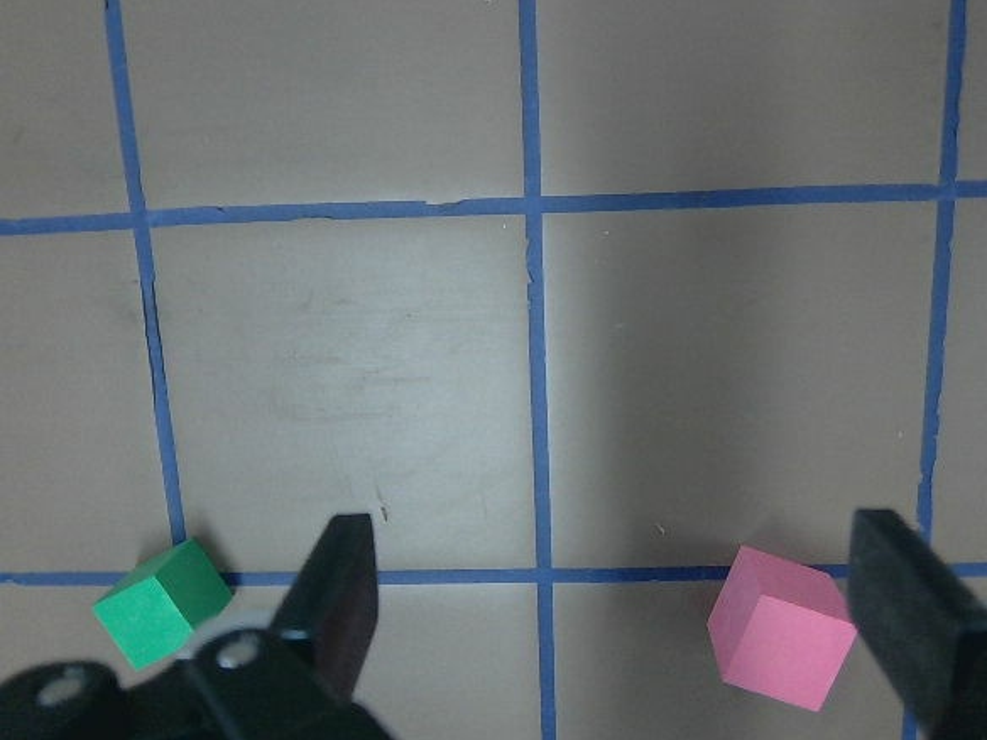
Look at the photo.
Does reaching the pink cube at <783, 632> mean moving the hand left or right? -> Right
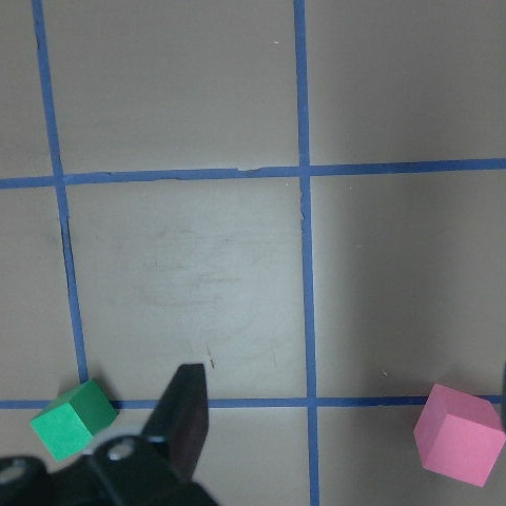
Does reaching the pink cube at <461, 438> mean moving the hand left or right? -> Right
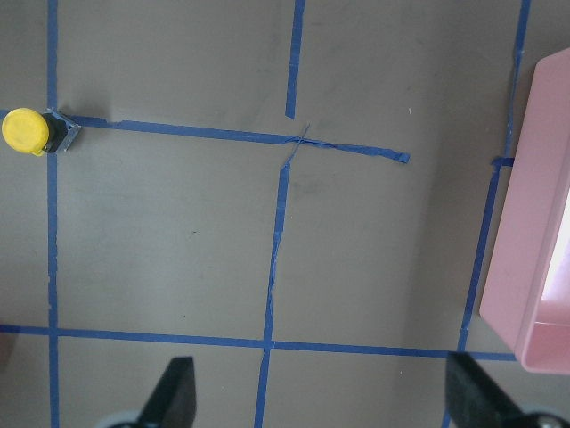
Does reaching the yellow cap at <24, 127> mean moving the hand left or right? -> Left
